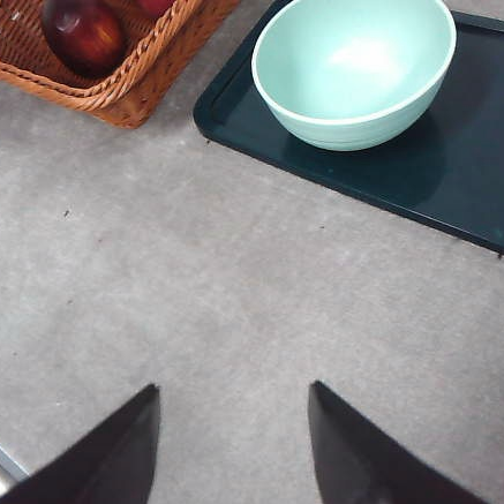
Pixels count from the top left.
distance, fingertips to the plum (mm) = 376
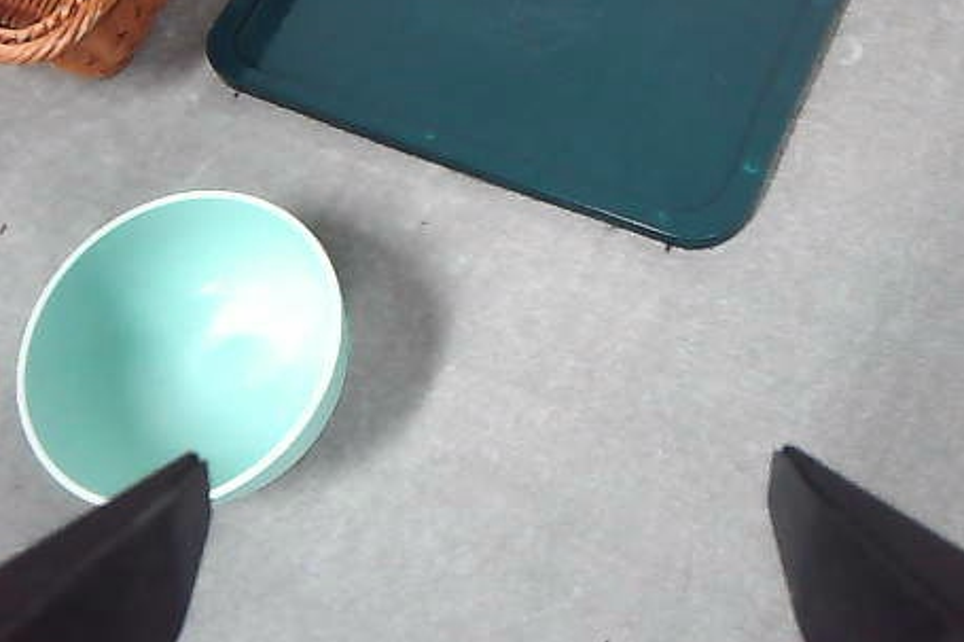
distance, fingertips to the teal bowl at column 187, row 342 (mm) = 304
